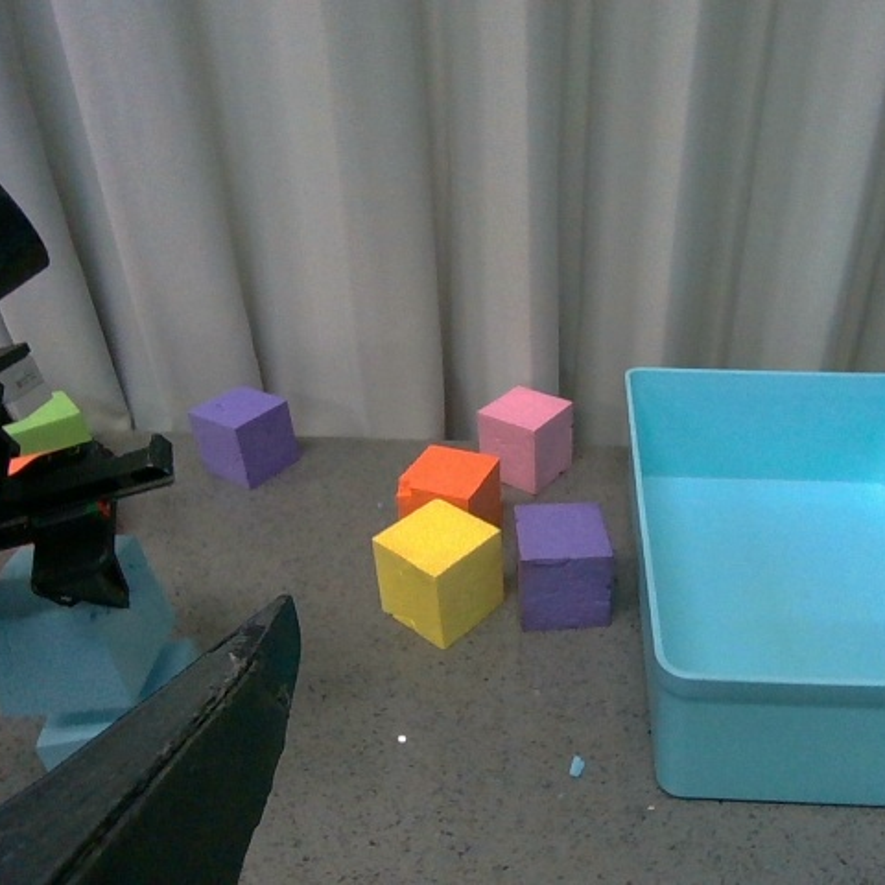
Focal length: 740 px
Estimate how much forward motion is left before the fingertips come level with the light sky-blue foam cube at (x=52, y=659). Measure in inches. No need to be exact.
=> 6 in in the pointing direction.
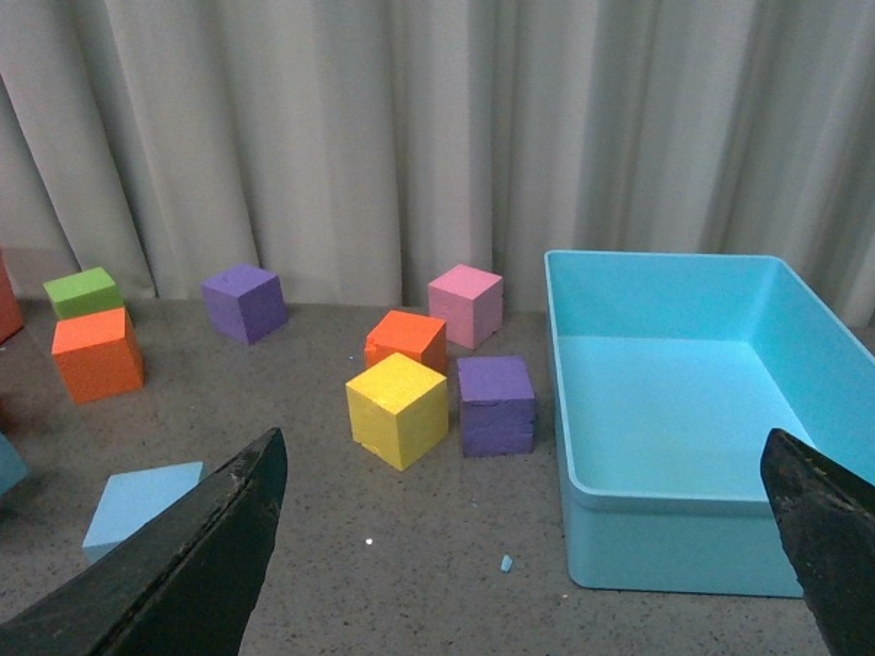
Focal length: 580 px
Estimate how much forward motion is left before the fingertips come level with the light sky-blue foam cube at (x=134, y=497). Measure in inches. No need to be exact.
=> 7 in in the pointing direction.
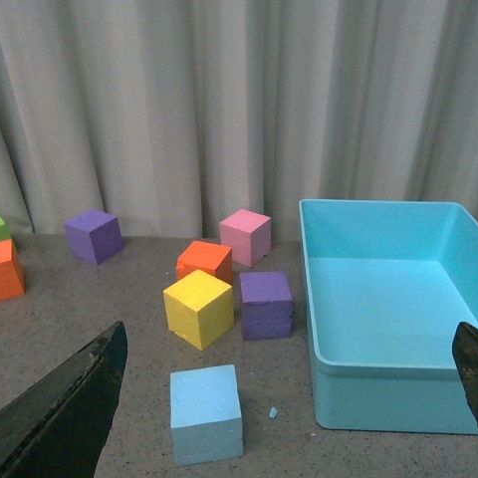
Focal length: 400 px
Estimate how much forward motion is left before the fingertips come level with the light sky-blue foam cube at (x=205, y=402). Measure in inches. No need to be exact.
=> 6 in in the pointing direction.
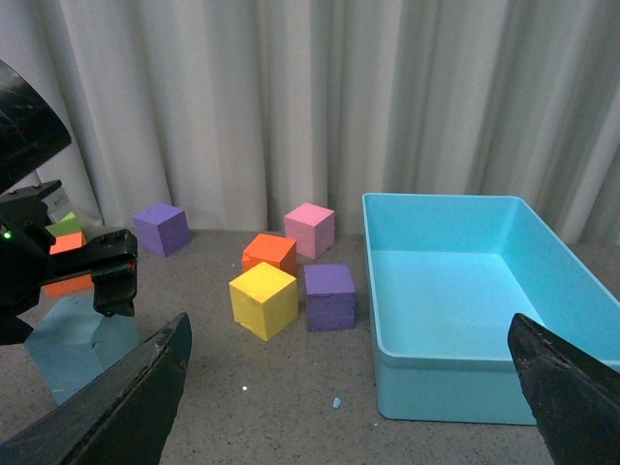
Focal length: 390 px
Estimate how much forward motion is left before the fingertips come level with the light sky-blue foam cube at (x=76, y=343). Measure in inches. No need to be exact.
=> 6 in in the pointing direction.
